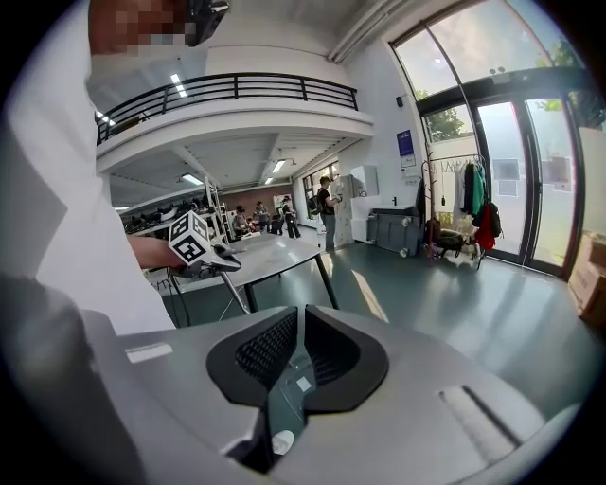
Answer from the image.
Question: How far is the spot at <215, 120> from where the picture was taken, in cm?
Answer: 147.0 centimeters

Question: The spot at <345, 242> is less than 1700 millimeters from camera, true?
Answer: no

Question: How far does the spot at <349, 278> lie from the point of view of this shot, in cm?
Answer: 175.5 centimeters

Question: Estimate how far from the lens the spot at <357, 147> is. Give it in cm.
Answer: 291.7 centimeters

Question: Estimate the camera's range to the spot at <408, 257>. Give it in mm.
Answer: 1957 millimeters

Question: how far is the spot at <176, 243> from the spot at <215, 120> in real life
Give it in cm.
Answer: 226.4 centimeters

